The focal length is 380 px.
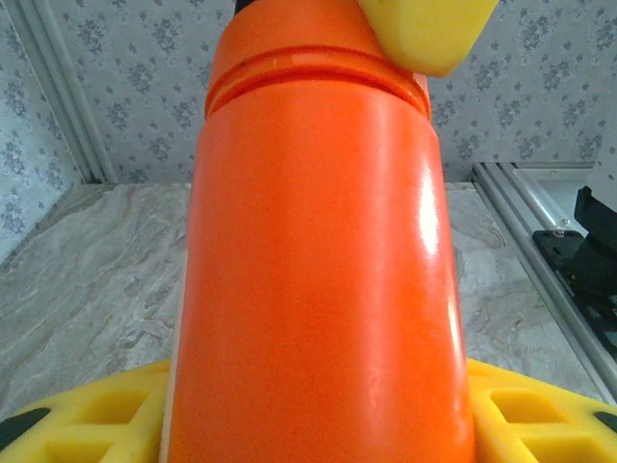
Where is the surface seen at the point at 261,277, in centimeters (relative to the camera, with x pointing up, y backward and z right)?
(-0.6, -5.2, -0.7)

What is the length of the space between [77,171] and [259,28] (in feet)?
2.476

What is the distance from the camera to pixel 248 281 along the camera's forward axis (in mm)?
53

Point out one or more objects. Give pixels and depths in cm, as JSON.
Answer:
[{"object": "bottle", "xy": [318, 270], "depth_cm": 5.2}]

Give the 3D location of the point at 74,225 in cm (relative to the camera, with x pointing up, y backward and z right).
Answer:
(1.1, -58.1, -37.0)

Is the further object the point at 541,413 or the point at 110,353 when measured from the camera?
the point at 110,353

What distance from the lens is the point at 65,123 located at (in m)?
0.643

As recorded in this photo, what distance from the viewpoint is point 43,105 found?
60.3cm

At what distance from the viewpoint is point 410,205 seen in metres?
0.061

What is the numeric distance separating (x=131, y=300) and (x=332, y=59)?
47.4 centimetres

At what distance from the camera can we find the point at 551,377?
384 millimetres

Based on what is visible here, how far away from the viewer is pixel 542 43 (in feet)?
1.959

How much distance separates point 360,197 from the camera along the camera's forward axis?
2.25 inches

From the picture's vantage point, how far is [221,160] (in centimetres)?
6.3

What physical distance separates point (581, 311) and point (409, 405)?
505mm

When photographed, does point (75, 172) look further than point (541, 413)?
Yes

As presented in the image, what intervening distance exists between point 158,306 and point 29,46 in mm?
454

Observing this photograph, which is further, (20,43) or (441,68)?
(20,43)
